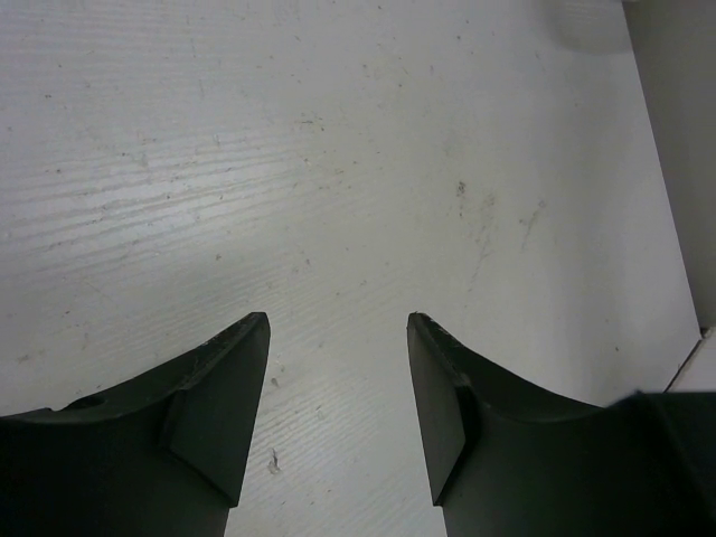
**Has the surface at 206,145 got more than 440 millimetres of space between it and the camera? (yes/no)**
No.

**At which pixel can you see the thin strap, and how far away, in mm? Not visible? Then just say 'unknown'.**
unknown

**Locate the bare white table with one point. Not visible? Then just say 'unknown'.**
335,134

